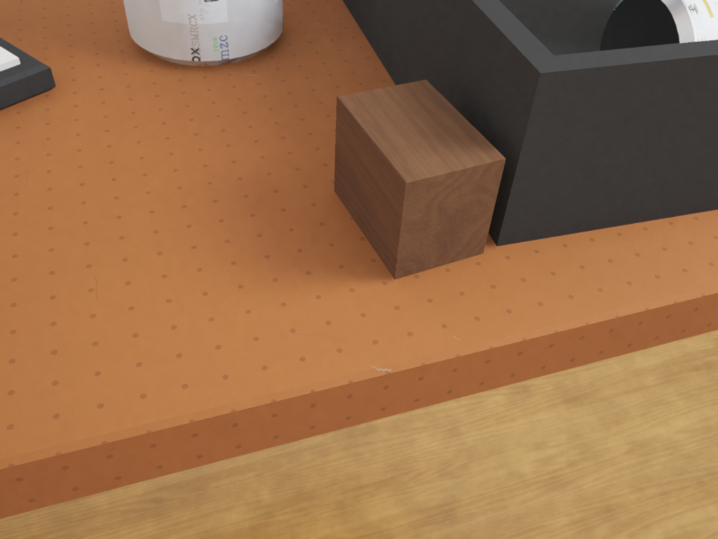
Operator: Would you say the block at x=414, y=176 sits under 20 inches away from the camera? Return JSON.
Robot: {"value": true}
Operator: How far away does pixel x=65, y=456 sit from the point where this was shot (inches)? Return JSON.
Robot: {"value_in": 7.9}
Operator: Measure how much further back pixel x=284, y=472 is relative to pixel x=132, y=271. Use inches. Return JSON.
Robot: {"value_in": 38.0}
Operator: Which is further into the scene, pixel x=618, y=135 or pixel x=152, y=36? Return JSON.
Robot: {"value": "pixel x=152, y=36"}
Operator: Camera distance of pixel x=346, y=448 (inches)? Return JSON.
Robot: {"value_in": 49.5}
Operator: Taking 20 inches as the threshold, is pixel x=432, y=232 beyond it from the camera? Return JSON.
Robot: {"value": false}
